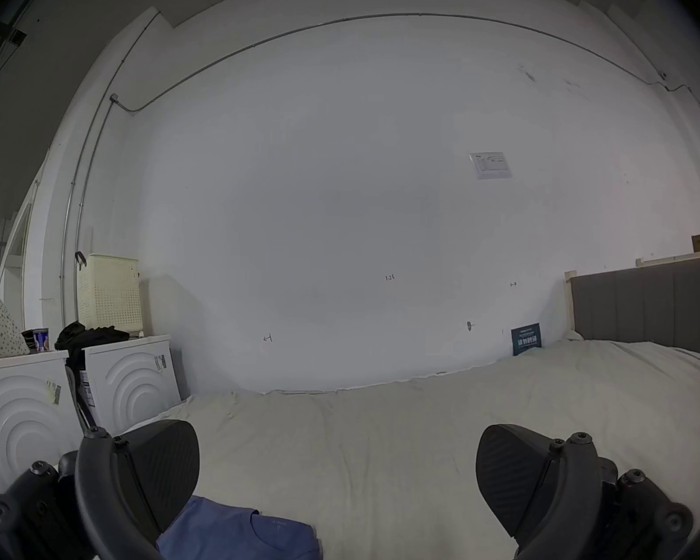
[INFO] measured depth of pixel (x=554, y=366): 690 millimeters
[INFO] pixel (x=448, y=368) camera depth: 1077 millimeters
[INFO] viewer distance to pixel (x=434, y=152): 1183 millimeters
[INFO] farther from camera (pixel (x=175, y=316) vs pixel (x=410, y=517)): pixel (x=175, y=316)
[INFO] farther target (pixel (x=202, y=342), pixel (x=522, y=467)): pixel (x=202, y=342)
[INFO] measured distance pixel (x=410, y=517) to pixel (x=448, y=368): 893 millimeters
